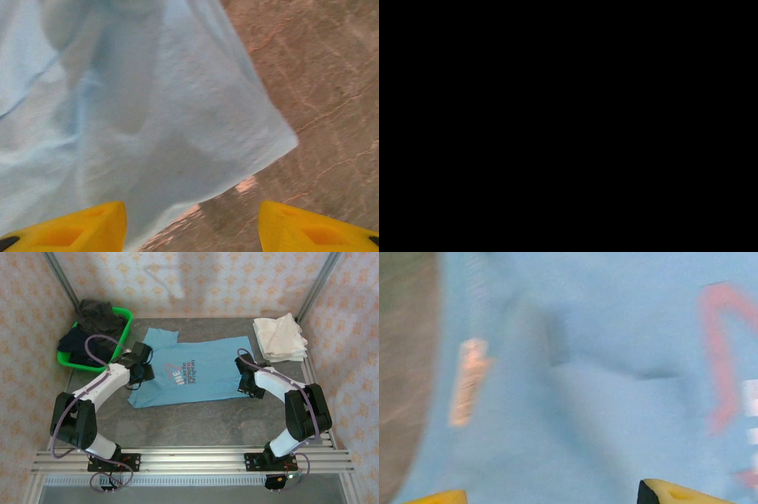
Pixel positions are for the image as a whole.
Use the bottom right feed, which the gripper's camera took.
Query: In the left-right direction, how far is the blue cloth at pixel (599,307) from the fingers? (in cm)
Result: right 2.8 centimeters
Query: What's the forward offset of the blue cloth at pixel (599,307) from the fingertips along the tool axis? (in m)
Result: 0.117 meters
